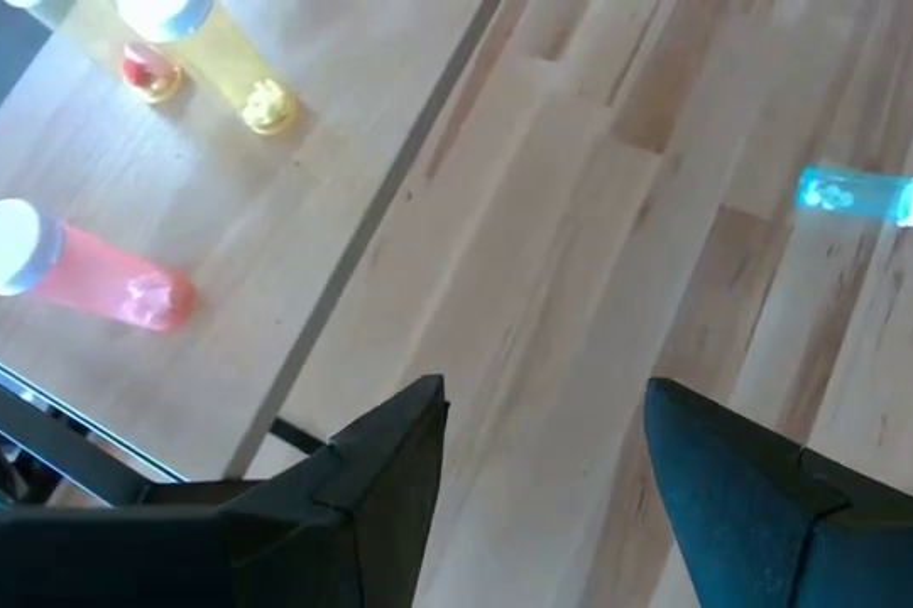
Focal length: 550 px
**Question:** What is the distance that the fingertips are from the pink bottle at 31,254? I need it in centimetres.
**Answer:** 14.6 centimeters

